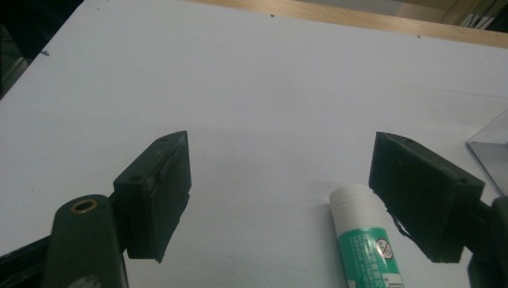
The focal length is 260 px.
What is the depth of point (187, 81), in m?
0.219
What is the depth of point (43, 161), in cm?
15.4
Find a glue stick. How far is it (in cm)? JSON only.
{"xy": [370, 268], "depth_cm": 12.5}
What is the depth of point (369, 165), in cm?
19.7
